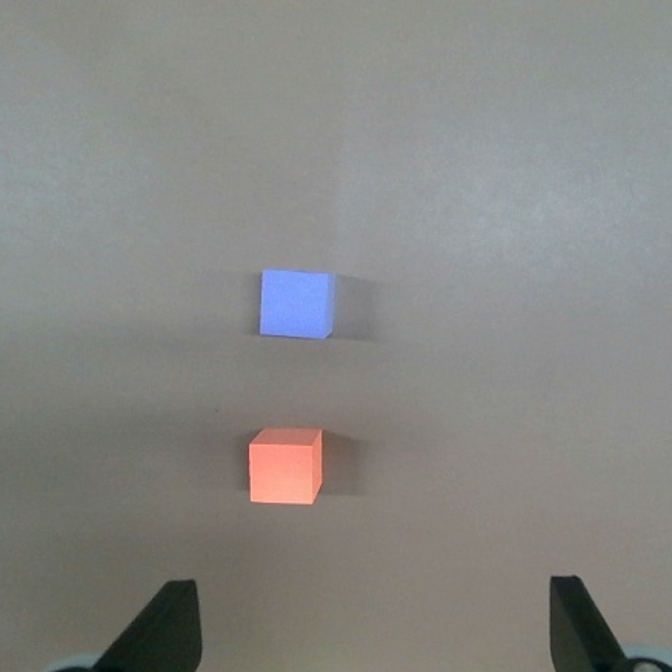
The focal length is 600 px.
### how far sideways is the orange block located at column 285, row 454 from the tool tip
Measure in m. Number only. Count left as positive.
0.111

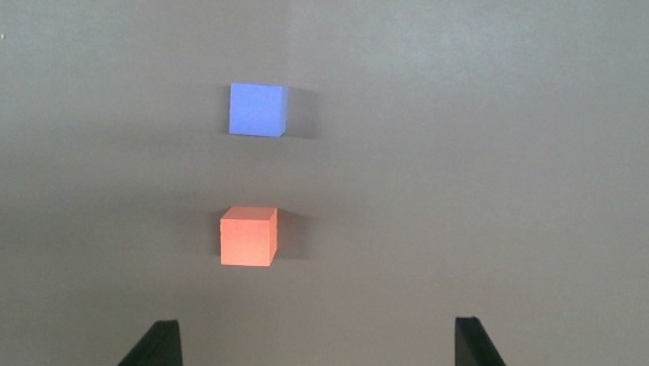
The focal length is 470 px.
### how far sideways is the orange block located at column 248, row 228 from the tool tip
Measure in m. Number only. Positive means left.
0.112

